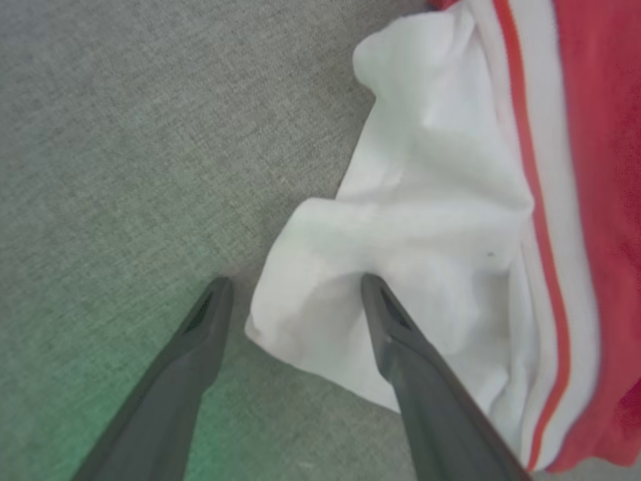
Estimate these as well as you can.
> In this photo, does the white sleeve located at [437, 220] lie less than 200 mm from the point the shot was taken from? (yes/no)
yes
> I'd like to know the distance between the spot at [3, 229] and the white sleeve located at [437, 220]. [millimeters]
135 mm
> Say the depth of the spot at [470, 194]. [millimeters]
104 mm
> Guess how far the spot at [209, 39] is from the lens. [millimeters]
113 mm
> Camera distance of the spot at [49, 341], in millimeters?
94 mm
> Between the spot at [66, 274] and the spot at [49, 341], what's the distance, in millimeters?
21 mm
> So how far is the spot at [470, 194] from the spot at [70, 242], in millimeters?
126 mm
